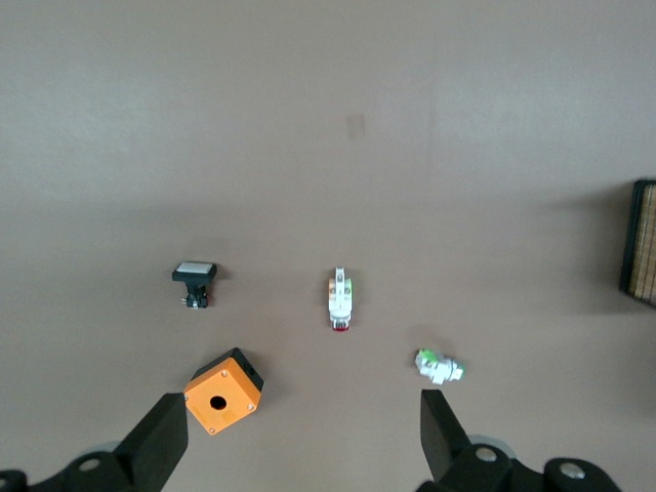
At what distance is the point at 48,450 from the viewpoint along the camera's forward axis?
0.61 meters

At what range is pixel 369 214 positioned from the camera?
525 mm

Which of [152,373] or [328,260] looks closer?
[328,260]

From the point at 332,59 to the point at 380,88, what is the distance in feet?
0.22

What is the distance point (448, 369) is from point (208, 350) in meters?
0.34

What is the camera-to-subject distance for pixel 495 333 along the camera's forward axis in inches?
22.31

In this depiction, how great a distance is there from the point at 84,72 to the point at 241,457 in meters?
0.58

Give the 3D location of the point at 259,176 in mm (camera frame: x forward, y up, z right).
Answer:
(512, 95, -92)

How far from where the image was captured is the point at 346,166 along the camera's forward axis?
1.669 ft

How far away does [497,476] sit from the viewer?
96 millimetres

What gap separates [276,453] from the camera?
0.61 metres

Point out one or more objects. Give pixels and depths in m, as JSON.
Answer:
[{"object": "orange box", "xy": [222, 390], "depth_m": 0.515}]

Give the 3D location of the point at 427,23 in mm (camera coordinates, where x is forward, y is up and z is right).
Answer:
(468, 270, 115)

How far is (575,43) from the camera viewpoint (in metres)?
0.47

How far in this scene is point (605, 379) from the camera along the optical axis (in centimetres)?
58.5

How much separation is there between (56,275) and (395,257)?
46.6 cm

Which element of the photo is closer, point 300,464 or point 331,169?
point 331,169
